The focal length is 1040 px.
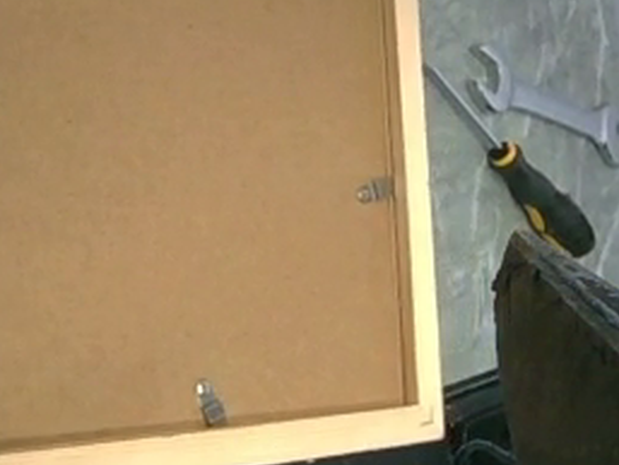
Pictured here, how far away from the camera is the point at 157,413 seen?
37.5 centimetres

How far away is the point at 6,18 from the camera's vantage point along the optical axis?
0.349m

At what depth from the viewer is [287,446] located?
404mm

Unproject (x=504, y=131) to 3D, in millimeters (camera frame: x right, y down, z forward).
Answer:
(124, -66, 671)

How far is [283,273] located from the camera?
41.7 cm

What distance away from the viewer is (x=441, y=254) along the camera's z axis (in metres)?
0.600

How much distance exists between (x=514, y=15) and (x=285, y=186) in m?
0.343

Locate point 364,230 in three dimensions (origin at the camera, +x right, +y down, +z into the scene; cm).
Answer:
(2.3, -0.2, 44.6)

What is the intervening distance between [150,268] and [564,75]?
46.0 cm

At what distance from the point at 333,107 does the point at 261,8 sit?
5.3 centimetres

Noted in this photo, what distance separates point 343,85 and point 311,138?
3.1cm

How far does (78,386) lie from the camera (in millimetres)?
356

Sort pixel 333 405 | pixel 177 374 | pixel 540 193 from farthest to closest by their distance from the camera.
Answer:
pixel 540 193
pixel 333 405
pixel 177 374

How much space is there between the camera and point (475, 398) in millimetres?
608

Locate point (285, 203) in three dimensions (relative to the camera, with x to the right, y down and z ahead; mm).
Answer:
(-10, -12, 422)

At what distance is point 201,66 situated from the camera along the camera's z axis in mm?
402

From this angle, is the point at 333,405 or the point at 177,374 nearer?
the point at 177,374

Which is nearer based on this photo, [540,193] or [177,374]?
[177,374]

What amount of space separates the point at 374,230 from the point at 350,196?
0.74 inches

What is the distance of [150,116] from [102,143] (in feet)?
0.077

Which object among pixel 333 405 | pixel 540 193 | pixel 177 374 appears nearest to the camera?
pixel 177 374

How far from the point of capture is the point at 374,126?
0.458 metres
